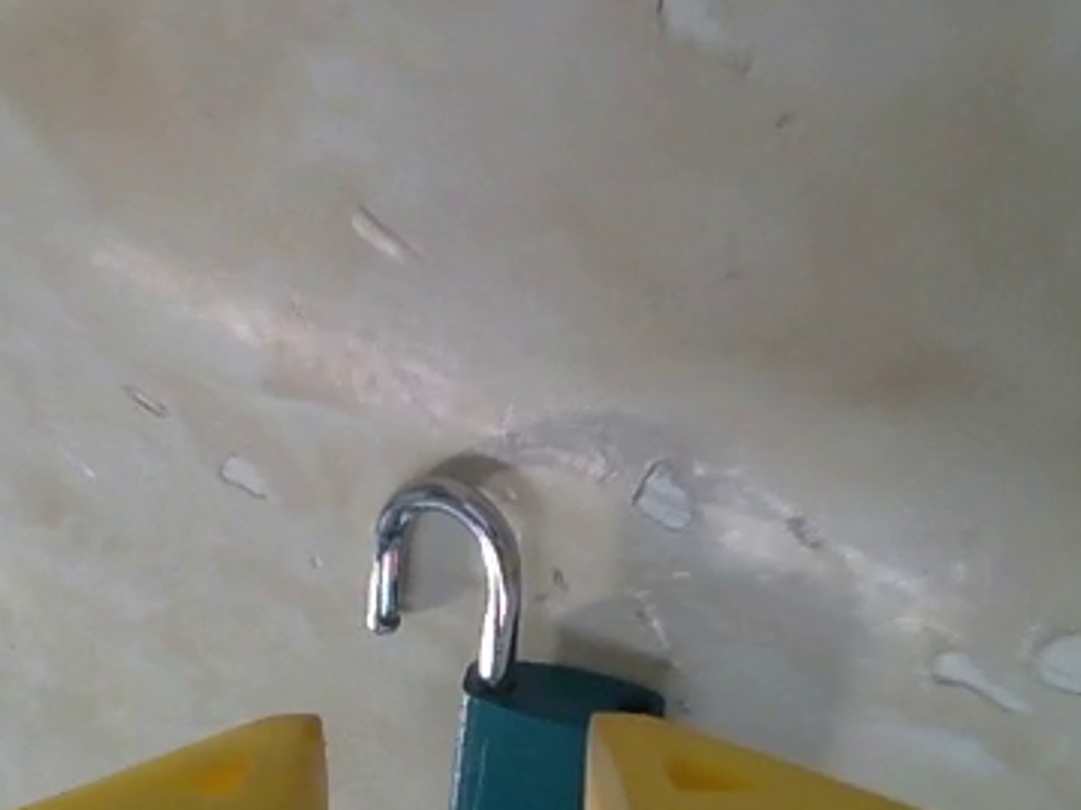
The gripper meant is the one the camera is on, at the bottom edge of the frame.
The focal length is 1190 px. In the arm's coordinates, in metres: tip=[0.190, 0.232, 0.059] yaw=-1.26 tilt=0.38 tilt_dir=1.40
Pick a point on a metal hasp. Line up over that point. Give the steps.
Metal hasp: pixel (432, 495)
Spot straight below the gripper: (600, 505)
Error right in the image ≈ -0.020 m
Error up in the image ≈ -0.001 m
Image right, in the arm's axes = (cos(yaw), sin(yaw)) = (cos(-1.26), sin(-1.26)) = (0.306, -0.952)
Image up, in the arm's axes = (-sin(yaw), cos(yaw)) = (0.952, 0.306)
Move = error right × image right + error up × image up = -0.020 × (0.306, -0.952) + (-0.001) × (0.952, 0.306) = (-0.007, 0.019) m
New position = tip + move = (0.190, 0.232) + (-0.007, 0.019) = (0.183, 0.251) m
Distance to move = √((-0.007)² + 0.019²) = 0.02025 m
Lined up before moving (within 0.02 m)? 0.02025 ≥ 0.02, so no
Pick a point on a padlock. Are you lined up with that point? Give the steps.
Padlock: pixel (525, 712)
Spot straight below the gripper: (600, 505)
Error right in the image ≈ -0.006 m
Error up in the image ≈ -0.023 m
Image right, in the arm's axes = (cos(yaw), sin(yaw)) = (cos(-1.26), sin(-1.26)) = (0.306, -0.952)
Image up, in the arm's axes = (-sin(yaw), cos(yaw)) = (0.952, 0.306)
Move = error right × image right + error up × image up = -0.006 × (0.306, -0.952) + (-0.023) × (0.952, 0.306) = (-0.024, -0.001) m
New position = tip + move = (0.190, 0.232) + (-0.024, -0.001) = (0.166, 0.231) m
Distance to move = √((-0.024)² + (-0.001)²) = 0.024 m
Lined up (within 0.02 m)? 0.024 ≥ 0.02, so no
